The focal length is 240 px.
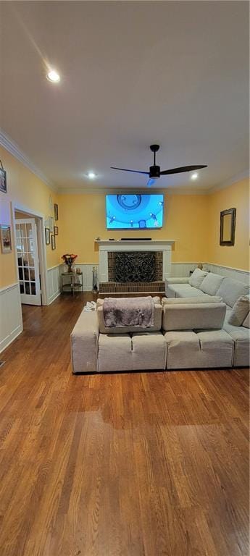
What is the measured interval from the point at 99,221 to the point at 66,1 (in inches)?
207

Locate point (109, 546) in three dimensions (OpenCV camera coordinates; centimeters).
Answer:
(-7, 130, 115)

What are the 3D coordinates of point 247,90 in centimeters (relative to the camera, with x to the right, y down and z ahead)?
(118, -180, 228)

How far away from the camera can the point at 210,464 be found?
5.13 ft

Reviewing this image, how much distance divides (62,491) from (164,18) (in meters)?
2.99

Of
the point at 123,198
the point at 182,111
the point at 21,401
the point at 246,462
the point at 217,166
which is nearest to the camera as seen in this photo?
the point at 246,462

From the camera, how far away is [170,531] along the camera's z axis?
1208mm

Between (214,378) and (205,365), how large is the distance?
16 cm

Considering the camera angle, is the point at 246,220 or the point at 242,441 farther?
the point at 246,220

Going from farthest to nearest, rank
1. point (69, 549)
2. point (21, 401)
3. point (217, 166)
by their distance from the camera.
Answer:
point (217, 166), point (21, 401), point (69, 549)

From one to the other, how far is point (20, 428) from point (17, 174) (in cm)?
345

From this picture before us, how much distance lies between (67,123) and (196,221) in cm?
485

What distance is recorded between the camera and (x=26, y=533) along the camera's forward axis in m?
1.20

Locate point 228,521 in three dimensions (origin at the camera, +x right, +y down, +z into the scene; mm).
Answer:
(545, 1282, 1249)

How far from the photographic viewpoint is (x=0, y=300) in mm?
3125

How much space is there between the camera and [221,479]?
146cm

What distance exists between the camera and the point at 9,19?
154 centimetres

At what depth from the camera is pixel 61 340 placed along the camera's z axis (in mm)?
3527

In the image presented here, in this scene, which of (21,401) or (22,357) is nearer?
(21,401)

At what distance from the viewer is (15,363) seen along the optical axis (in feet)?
9.51

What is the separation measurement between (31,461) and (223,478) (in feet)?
4.07

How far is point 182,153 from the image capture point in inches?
154

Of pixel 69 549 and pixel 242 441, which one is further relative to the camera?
pixel 242 441
